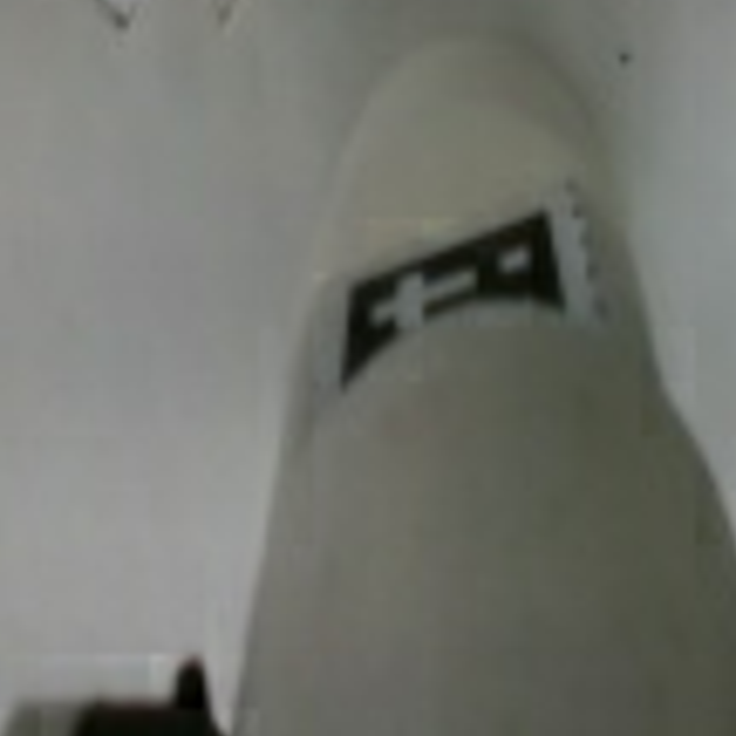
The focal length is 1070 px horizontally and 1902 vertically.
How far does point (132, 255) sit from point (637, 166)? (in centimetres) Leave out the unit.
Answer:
6.9
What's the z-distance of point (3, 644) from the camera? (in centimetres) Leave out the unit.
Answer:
16.4
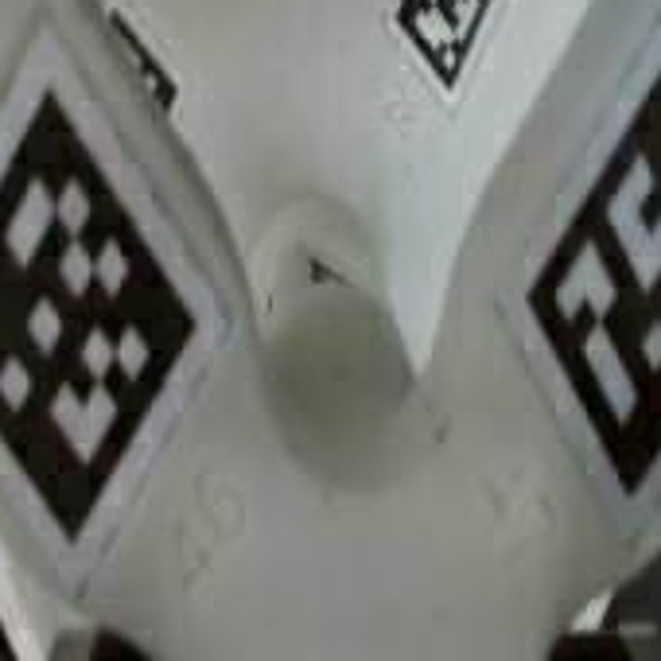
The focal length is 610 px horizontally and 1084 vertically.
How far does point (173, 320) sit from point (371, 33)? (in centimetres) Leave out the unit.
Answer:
12.4
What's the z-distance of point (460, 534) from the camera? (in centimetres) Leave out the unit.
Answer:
6.2
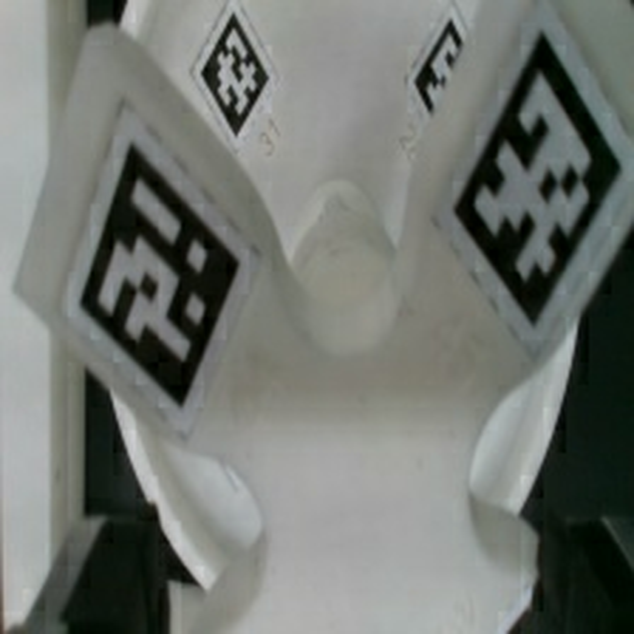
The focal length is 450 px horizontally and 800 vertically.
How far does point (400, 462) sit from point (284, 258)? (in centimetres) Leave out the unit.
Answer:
3.1
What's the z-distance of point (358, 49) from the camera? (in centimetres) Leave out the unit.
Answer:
18.6
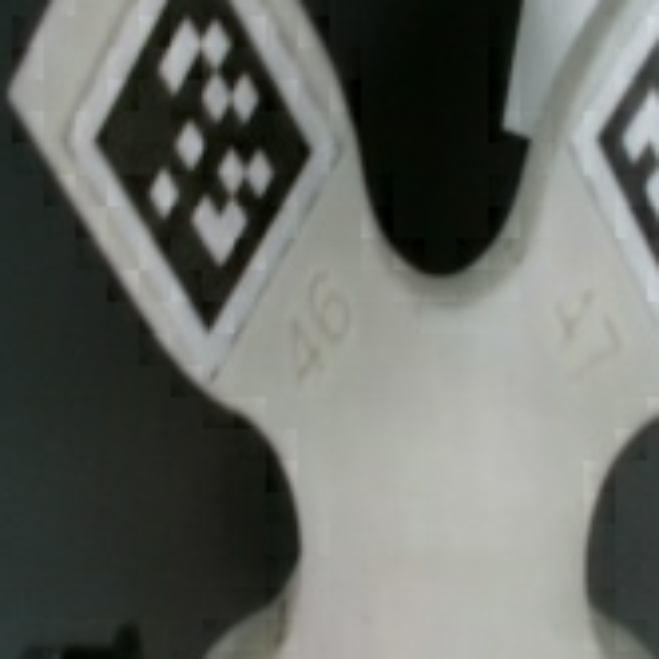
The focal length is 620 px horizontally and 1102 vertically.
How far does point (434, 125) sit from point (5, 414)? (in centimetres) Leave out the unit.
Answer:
9.1
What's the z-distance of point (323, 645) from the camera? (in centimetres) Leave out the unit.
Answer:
8.8
